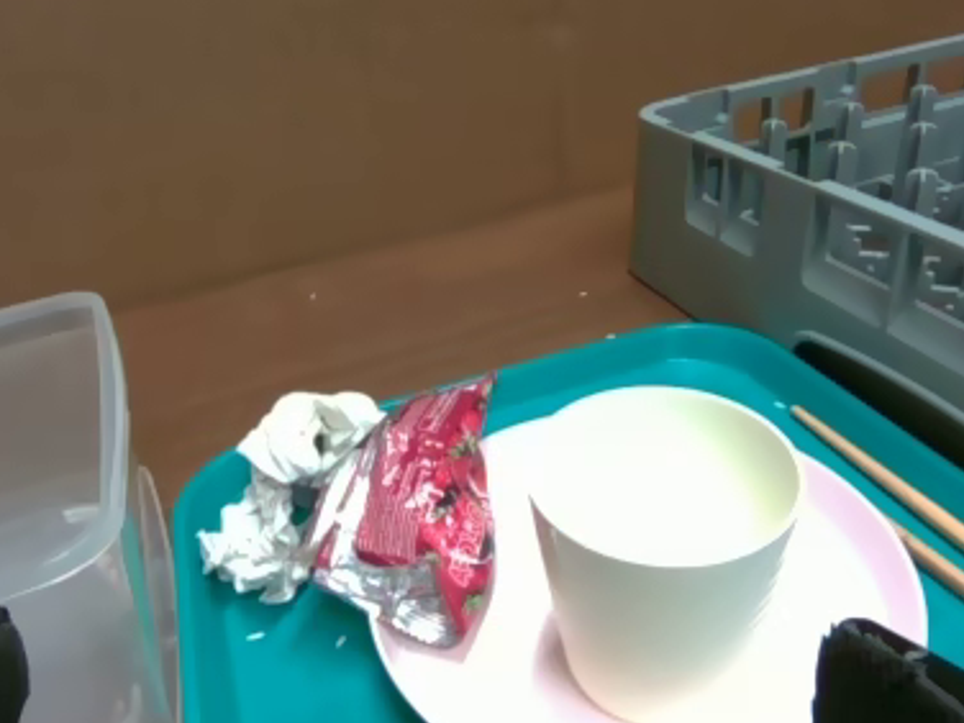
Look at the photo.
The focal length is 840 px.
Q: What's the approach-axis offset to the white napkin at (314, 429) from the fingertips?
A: 8.7in
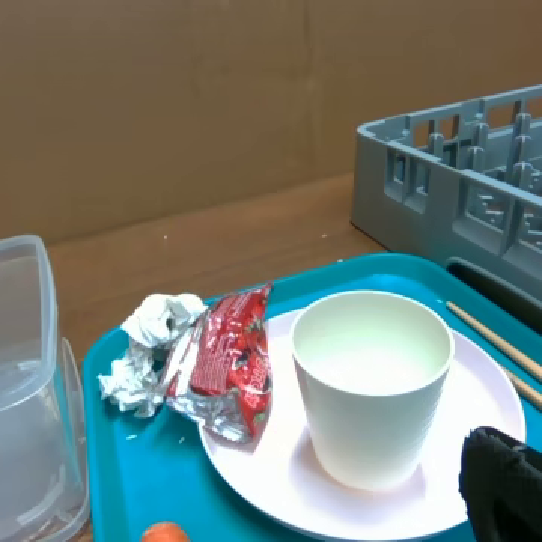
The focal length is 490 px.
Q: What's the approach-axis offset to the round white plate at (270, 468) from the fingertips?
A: 5.0in
